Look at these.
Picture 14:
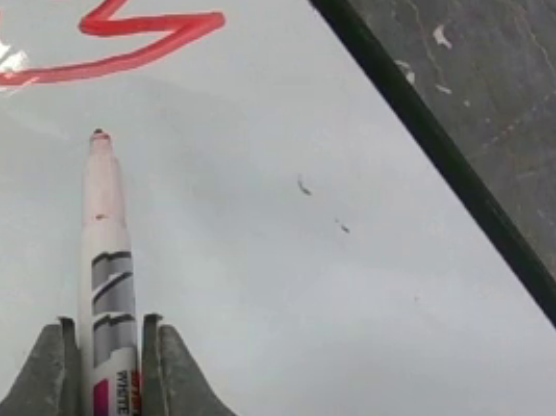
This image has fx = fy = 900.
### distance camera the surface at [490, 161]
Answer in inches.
16.3

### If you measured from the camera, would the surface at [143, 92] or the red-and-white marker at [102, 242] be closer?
red-and-white marker at [102, 242]

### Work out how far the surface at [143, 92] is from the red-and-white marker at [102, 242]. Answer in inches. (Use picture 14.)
2.4

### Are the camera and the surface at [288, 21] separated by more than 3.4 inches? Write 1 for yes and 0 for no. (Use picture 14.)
1

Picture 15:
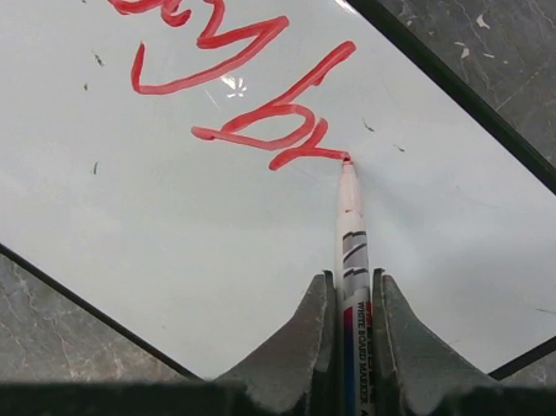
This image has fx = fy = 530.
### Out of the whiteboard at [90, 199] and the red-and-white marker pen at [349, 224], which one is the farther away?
whiteboard

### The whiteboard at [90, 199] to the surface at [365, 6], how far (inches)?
5.7

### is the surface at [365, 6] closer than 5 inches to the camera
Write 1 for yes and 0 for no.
0

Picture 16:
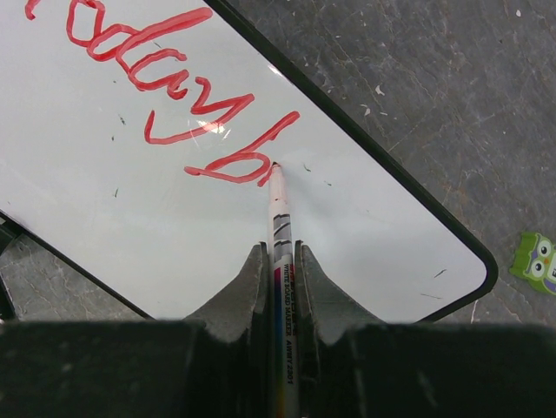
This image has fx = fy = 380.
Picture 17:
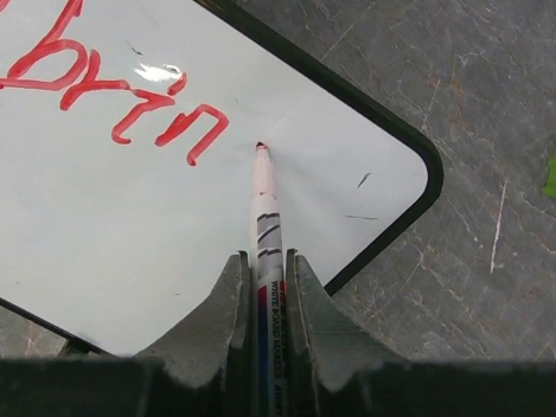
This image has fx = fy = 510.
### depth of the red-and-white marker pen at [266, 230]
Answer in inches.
6.1

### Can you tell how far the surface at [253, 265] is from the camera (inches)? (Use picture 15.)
9.2

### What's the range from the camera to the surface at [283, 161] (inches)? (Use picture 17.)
7.6

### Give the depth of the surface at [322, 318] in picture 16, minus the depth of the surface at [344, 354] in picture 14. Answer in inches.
-6.2

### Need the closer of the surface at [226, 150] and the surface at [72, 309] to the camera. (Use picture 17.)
surface at [226, 150]

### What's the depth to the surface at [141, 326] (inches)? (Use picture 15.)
11.0

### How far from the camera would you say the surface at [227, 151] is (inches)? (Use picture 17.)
7.7

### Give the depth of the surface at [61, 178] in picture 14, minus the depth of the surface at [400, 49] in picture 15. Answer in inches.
2.2

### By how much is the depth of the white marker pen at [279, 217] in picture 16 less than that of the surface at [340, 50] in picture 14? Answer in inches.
1.7

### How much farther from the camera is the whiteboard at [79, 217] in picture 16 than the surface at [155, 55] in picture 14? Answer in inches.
1.4

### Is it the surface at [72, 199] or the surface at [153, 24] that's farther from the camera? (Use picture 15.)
surface at [72, 199]

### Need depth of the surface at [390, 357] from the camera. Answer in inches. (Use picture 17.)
2.9

